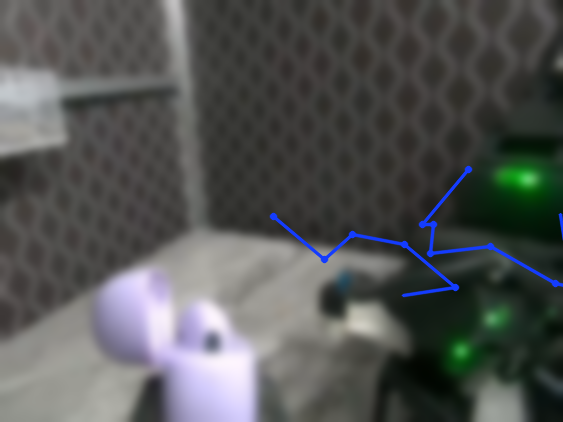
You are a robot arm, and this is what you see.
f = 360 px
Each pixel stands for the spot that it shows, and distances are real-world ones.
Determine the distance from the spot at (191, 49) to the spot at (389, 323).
~834 millimetres
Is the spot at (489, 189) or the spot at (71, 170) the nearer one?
the spot at (489, 189)
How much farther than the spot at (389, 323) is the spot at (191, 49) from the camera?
~570 millimetres
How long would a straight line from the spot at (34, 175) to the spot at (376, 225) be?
~724 millimetres
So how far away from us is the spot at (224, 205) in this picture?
~1039 millimetres
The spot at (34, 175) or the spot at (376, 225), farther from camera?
the spot at (376, 225)
